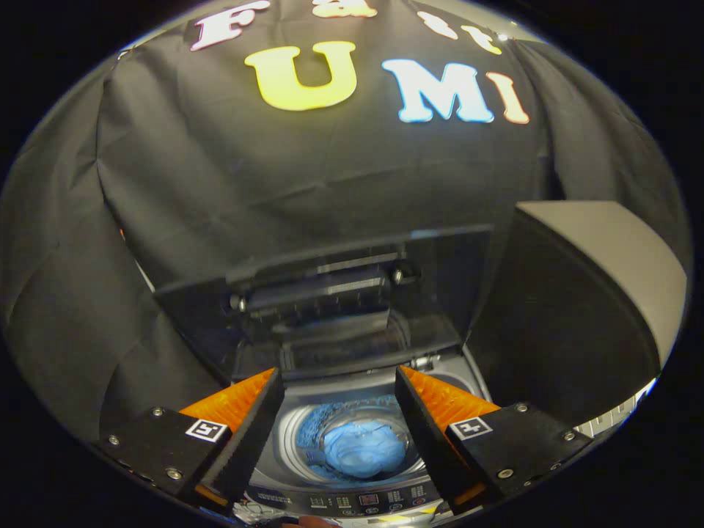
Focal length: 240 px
How far away does the washer at (455, 370) sit from the point where this was shot? No need to be exact.
=> Roughly 305 mm from the viewpoint.
What's the camera's distance to pixel (474, 222)? No need to be exact.
=> Maybe 809 mm.
What depth does the camera see pixel (482, 380) at? No need to be exact.
=> It's 280 mm away.
What depth would a depth sensor at the camera report for pixel (369, 347)? No need to be exact.
=> Roughly 313 mm.
Given 200 mm, is pixel (417, 343) nearer the camera than that? Answer yes or no.
=> No
Taking 540 mm as the threshold, is pixel (343, 206) beyond it from the camera? Answer yes or no.
=> Yes
